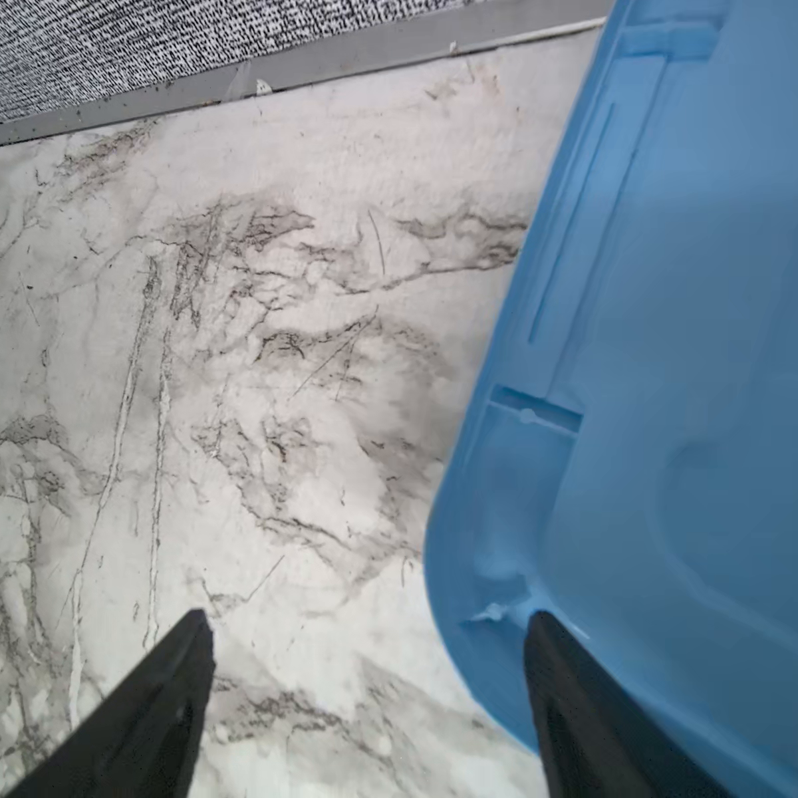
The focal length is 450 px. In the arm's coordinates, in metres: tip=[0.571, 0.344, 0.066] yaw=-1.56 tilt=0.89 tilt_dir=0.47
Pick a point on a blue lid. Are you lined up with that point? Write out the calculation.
Blue lid: at (751, 414)
Where the gripper would land if lowered vertically: (438, 606)
Gap right in the picture ≈ 0.081 m
Gap up in the picture ≈ 0.043 m
Picture right, in the arm's axes = (cos(yaw), sin(yaw)) = (cos(-1.56), sin(-1.56)) = (0.011, -1.000)
Picture up, in the arm's axes = (-sin(yaw), cos(yaw)) = (1.000, 0.011)
Move = gap right · picture right + gap up · picture up = 0.081 · (0.011, -1.000) + 0.043 · (1.000, 0.011) = (0.044, -0.081) m
New position = tip + move = (0.571, 0.344) + (0.044, -0.081) = (0.615, 0.263) m
Length of the move = √(0.044² + (-0.081)²) = 0.092 m
Lined up (within 0.02 m)? 0.092 ≥ 0.02, so no
